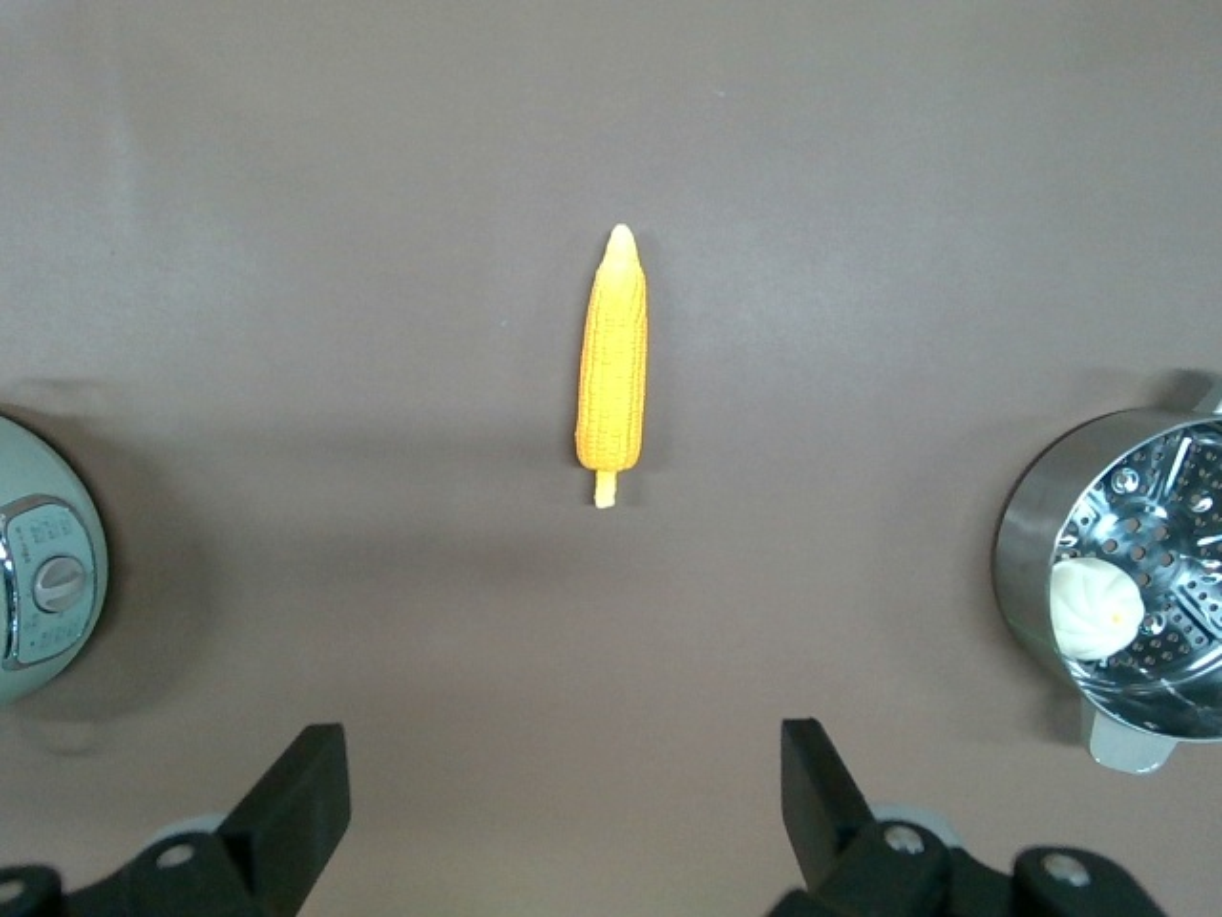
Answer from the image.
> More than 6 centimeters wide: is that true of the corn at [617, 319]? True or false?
False.
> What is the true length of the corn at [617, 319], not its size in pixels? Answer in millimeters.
212 millimeters.
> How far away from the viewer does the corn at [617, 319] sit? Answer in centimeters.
53.2 centimeters.
